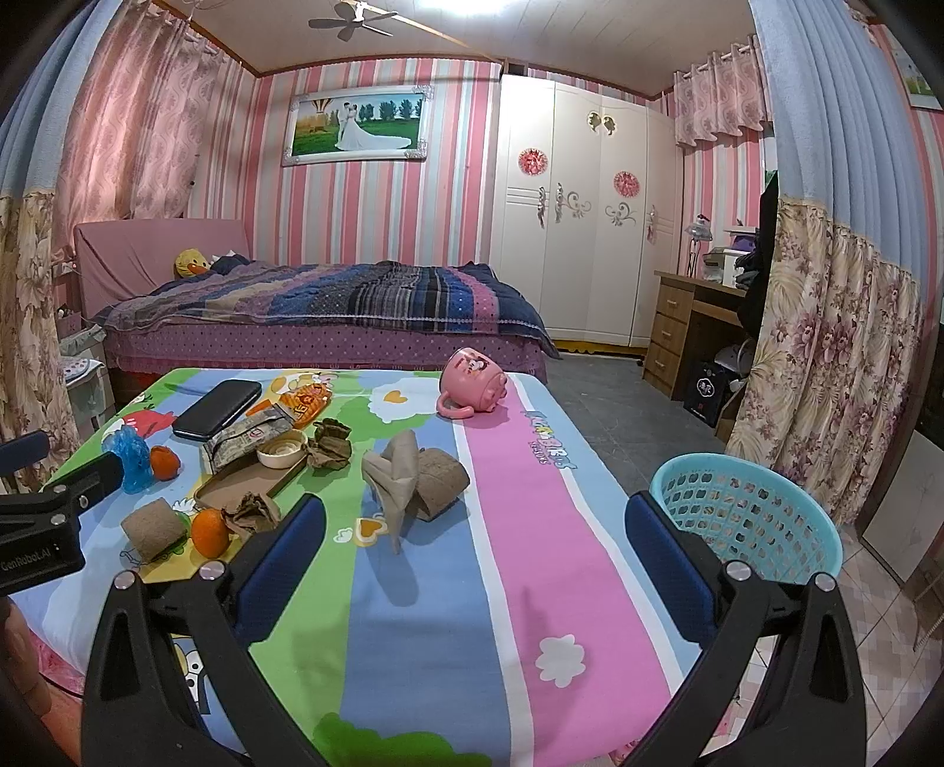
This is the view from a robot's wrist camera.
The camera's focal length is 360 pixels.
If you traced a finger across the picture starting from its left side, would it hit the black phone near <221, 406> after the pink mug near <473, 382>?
No.
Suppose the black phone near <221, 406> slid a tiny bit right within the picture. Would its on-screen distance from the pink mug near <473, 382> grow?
No.
